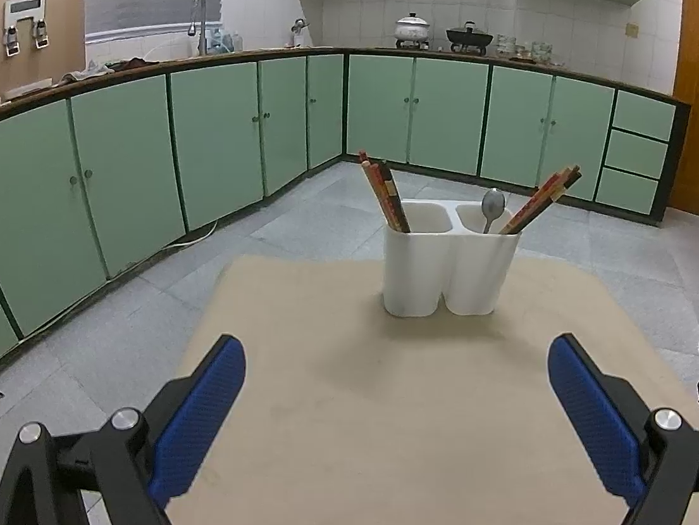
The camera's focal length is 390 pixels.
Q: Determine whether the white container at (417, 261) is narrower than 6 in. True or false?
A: True
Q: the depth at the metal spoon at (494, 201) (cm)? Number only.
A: 45.2
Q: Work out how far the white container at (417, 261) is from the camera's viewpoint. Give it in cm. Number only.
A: 41.0
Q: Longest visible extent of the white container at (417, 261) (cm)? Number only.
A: 13.5
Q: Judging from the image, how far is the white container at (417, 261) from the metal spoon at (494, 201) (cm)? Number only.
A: 12.4
